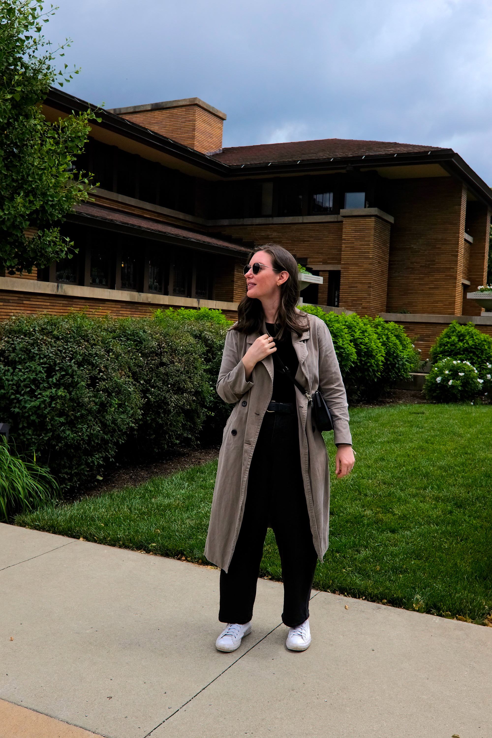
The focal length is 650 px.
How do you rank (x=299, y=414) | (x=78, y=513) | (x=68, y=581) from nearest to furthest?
(x=299, y=414) → (x=68, y=581) → (x=78, y=513)

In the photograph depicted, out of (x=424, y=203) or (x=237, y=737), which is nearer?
(x=237, y=737)

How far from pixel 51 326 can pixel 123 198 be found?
16.4m

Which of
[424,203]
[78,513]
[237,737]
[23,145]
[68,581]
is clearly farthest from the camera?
[424,203]

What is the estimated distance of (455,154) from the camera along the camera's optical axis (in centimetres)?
2200

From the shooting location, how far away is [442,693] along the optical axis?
298 centimetres

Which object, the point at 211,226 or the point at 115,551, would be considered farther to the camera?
the point at 211,226

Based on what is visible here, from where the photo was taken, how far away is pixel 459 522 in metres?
5.53

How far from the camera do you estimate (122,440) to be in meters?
6.79

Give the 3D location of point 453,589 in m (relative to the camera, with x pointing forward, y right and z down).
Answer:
(4.18, 1.33, 1.41)

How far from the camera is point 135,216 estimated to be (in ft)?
70.2

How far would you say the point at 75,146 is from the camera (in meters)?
8.45

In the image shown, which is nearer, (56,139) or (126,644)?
(126,644)

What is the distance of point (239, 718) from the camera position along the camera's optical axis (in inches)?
109

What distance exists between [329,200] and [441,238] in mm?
4537

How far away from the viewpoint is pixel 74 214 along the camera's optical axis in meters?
16.3

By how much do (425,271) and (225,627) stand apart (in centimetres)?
2343

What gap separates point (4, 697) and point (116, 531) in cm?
231

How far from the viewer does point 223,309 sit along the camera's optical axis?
22.5m

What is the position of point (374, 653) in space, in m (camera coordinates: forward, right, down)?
(3.36, 0.66, 1.47)

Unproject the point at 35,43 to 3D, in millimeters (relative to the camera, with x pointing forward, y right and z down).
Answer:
(7973, -2586, -3988)

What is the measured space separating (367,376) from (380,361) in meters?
0.44

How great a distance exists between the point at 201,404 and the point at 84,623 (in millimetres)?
4811
